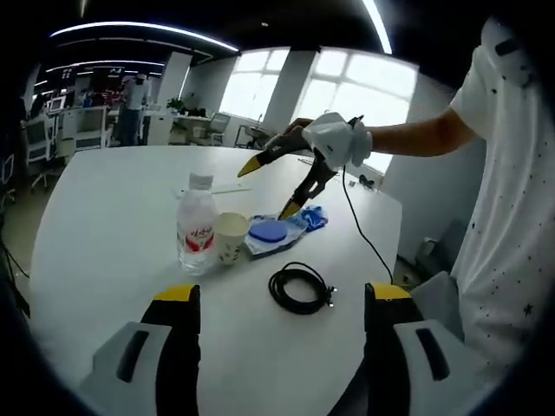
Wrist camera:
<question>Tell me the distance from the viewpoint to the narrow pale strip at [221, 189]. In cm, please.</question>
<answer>58.9 cm</answer>
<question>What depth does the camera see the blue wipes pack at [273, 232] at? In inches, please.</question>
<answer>17.6 in</answer>
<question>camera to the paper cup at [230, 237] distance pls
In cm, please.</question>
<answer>27.8 cm</answer>
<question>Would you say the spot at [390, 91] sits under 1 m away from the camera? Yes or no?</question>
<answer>no</answer>
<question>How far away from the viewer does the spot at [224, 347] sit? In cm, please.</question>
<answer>17.8 cm</answer>
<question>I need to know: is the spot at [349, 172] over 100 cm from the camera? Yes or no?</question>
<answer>yes</answer>
